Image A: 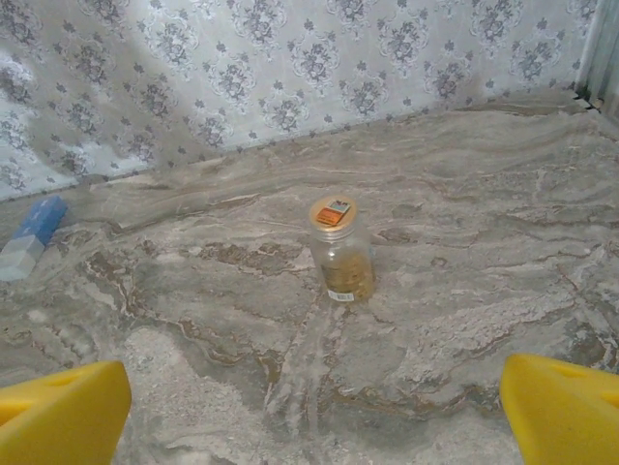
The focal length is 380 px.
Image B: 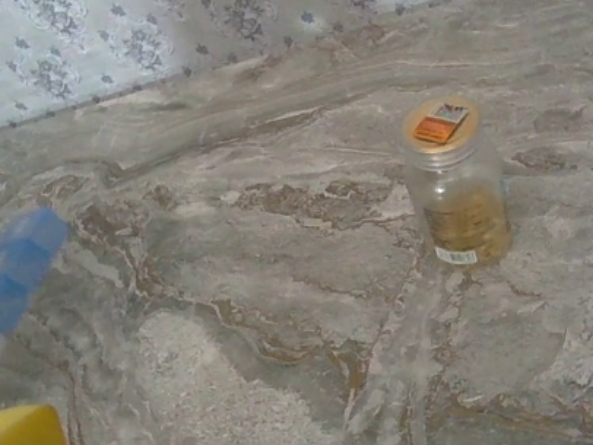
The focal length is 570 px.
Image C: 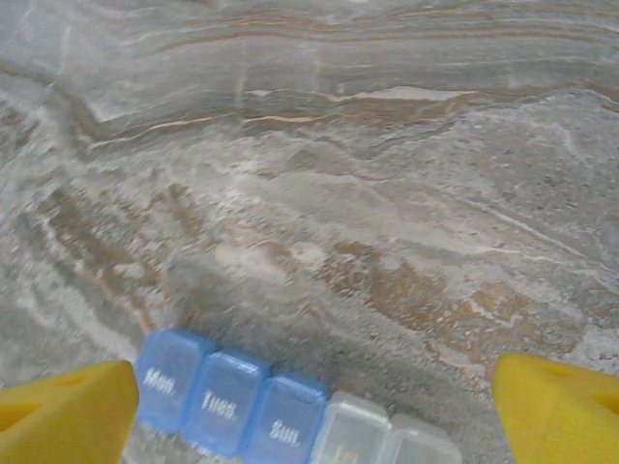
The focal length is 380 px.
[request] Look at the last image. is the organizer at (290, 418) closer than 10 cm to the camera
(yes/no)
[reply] No
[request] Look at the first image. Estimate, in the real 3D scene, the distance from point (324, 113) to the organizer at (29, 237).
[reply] I get 43.6 cm.
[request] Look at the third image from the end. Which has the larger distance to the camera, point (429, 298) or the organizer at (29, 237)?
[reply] The organizer at (29, 237) is further away.
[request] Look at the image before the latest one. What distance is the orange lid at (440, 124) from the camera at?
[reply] Around 26.7 cm.
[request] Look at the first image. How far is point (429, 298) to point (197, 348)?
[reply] They're about 21.3 cm apart.
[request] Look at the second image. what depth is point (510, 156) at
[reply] That's 36.4 cm.
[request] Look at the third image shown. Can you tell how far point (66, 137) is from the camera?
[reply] 20.7 cm, roughly.
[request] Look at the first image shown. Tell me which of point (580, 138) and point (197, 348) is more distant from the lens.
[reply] My answer is point (580, 138).
